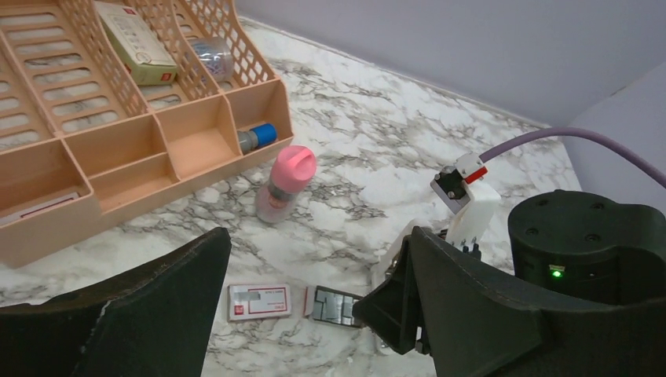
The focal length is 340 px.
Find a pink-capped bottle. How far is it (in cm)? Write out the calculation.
Position in the image: (294, 166)
Endpoints: (270, 176), (299, 192)
Apparent span = √((299 - 270)² + (192 - 176)²) = 33 px
Real span ≈ 3.5 cm
Distance = focal length · real span / apparent span = 340 · 3.5 / 33 = 36.1 cm
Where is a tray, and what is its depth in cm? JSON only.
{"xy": [114, 145], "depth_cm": 34.6}
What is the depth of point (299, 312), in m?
0.404
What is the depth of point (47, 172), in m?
0.320
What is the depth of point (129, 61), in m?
0.408
